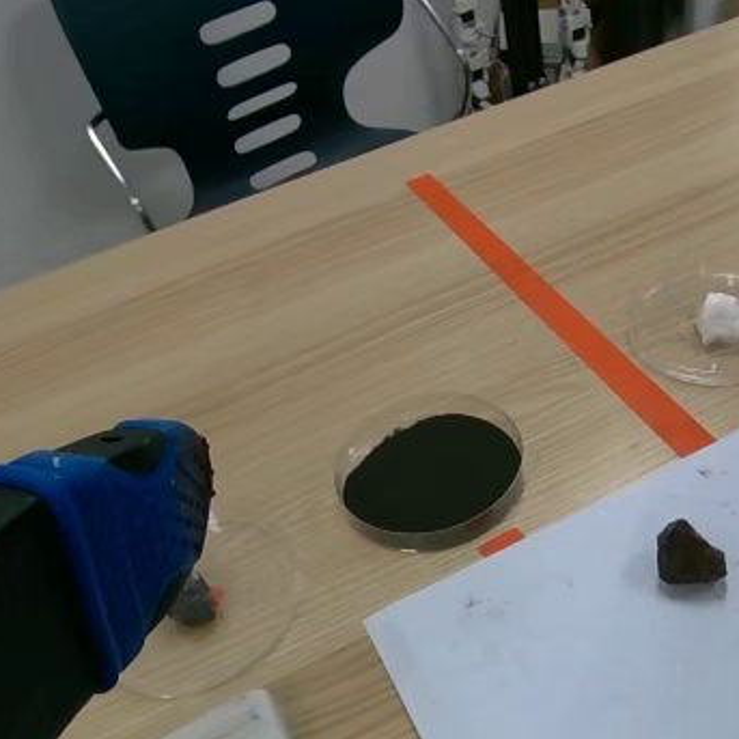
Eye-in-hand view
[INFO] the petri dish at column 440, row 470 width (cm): 9.0
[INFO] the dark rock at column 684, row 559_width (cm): 2.4
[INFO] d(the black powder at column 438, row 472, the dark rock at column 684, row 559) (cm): 12.2
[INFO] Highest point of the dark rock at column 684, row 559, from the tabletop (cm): 2.0
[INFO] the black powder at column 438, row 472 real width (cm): 8.1
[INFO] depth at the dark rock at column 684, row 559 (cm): 32.5
